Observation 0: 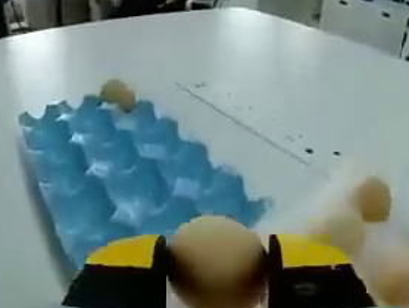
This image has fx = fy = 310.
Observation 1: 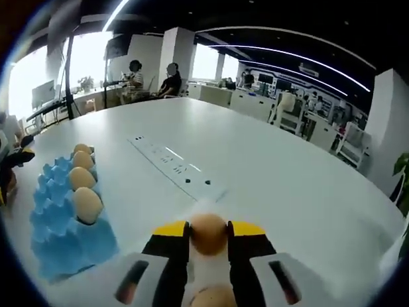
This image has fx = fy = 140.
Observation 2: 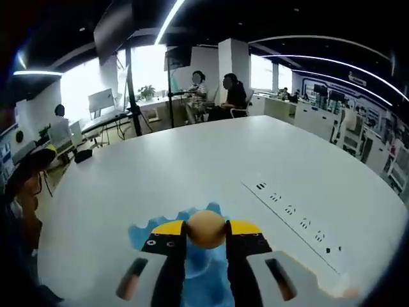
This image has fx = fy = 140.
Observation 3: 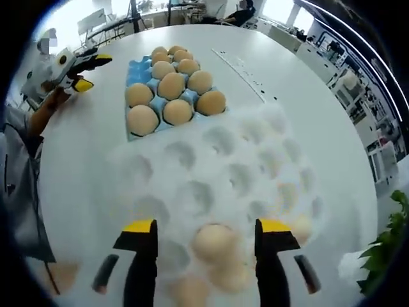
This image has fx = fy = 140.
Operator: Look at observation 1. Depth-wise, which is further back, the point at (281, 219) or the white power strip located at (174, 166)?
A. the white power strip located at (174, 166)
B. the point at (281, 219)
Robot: A
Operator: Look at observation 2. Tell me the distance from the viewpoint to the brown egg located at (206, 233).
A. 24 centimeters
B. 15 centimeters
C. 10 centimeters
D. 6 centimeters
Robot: C
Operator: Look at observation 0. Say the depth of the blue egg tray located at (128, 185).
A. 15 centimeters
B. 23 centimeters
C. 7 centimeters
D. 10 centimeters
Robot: B
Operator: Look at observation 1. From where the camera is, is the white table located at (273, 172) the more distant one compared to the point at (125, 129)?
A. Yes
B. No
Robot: B
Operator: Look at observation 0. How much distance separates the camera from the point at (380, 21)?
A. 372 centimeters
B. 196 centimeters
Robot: B
